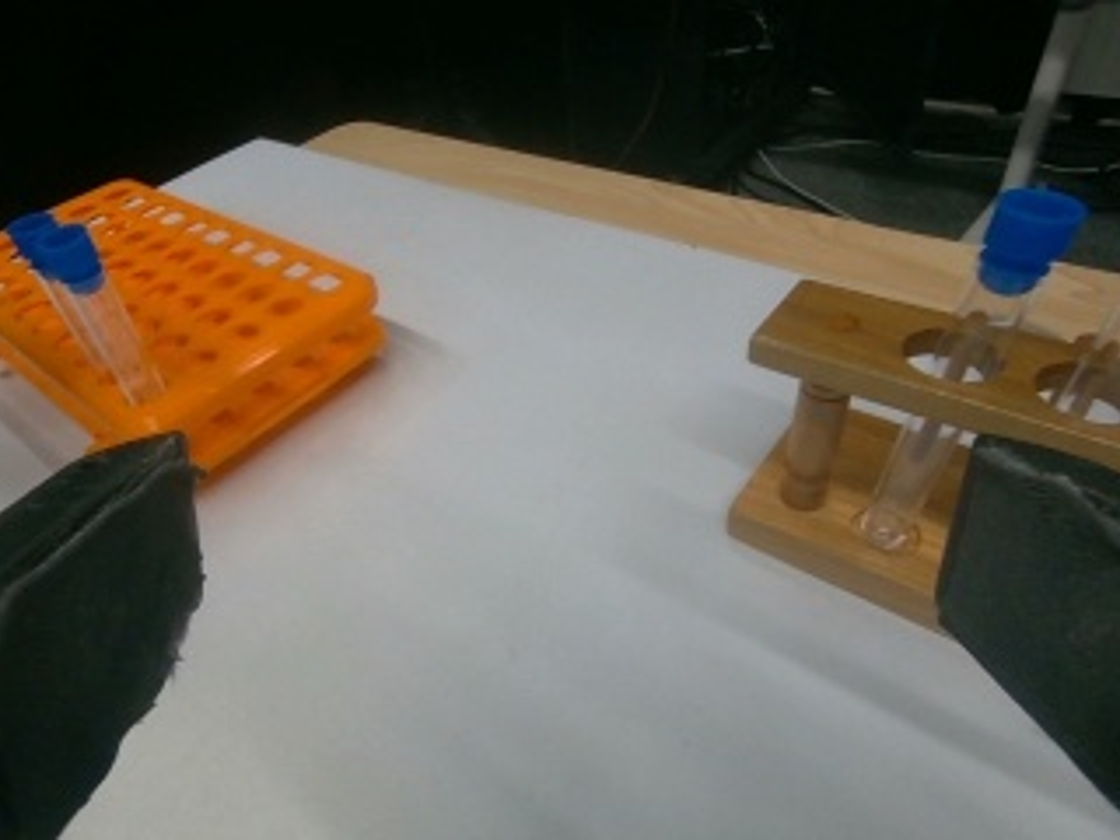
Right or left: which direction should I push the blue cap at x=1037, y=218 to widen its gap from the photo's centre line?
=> Right.
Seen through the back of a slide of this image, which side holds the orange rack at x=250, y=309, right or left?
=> Right.
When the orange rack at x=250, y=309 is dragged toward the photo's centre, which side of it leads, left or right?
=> Right.
